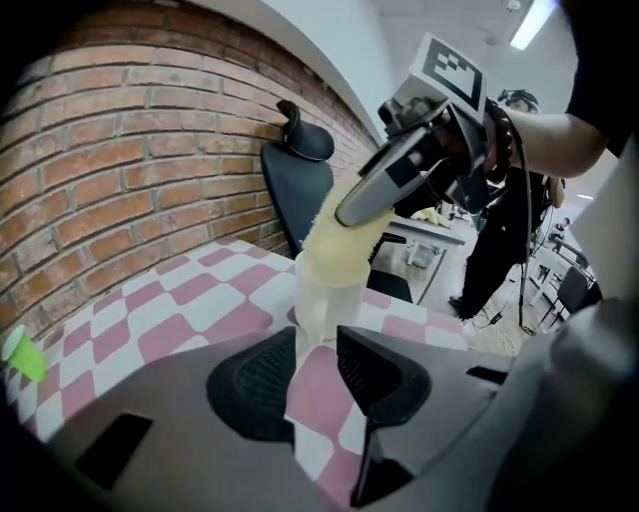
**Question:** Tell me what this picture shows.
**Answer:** It shows a gripper's view of a checkered table, where a second gripper holds a pale yellow item at a white cup in a room with a brick wall.

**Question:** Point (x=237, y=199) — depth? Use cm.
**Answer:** Roughly 43.3 centimetres.

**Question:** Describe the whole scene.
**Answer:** A gripper reaches over a table with a checkered cloth, where a white cup stands between its jaws and a second hand-held gripper holds a pale yellow, fuzzy-looking item at the cup. A green cup lies near the left edge of the table, and a black office chair stands by a brick wall. Another person in dark clothes is in the room behind.

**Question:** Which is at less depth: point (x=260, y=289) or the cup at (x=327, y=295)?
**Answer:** The cup at (x=327, y=295).

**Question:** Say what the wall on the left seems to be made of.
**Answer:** The wall seems to be made of reddish-brown bricks.

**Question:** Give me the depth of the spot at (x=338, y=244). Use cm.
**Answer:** Roughly 14.8 centimetres.

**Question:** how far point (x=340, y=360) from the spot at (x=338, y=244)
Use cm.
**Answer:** Roughly 10.1 centimetres.

